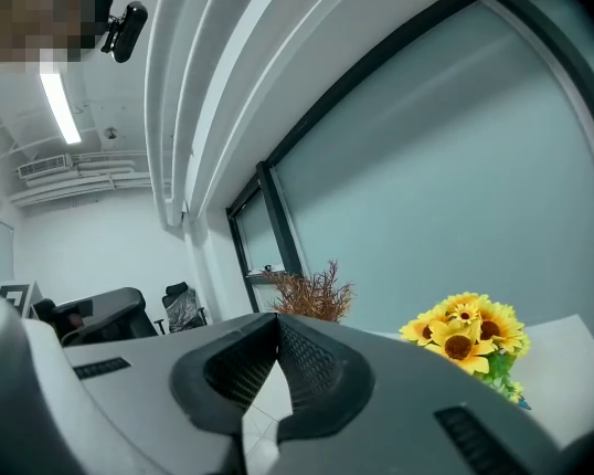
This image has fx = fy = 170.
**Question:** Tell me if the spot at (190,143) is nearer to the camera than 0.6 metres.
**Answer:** No.

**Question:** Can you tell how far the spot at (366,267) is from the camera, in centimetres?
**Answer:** 82.3 centimetres.

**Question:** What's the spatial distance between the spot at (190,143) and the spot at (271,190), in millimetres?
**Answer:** 676 millimetres.

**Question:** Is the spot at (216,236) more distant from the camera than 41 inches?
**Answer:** Yes.

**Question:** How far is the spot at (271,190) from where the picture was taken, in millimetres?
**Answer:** 1169 millimetres.

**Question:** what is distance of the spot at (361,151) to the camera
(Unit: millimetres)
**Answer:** 711 millimetres.

